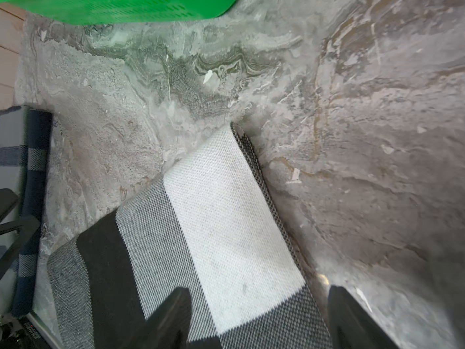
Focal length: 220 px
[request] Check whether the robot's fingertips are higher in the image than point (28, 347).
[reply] yes
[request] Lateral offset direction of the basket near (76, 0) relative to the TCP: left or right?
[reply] left
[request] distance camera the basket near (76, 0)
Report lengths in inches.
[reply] roughly 8.2 inches
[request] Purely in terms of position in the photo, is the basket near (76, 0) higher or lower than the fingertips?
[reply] higher
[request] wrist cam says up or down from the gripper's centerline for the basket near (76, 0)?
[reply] up
